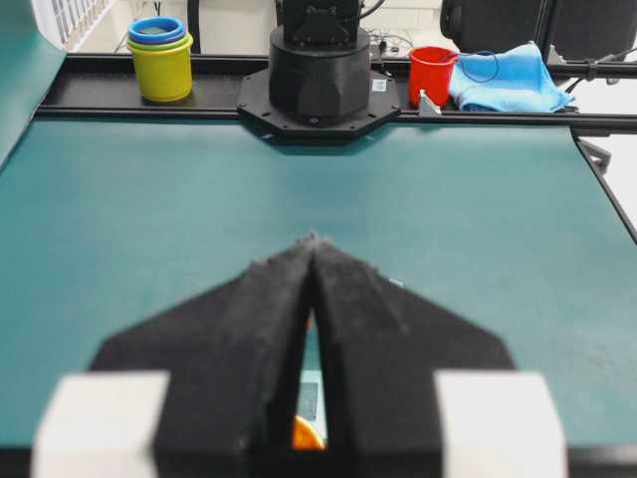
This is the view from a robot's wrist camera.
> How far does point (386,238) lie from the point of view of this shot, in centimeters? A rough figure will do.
roughly 54 cm
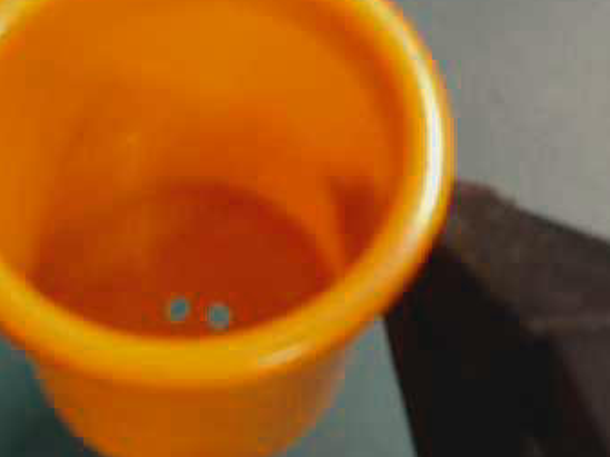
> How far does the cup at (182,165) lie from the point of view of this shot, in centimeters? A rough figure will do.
roughly 16 cm
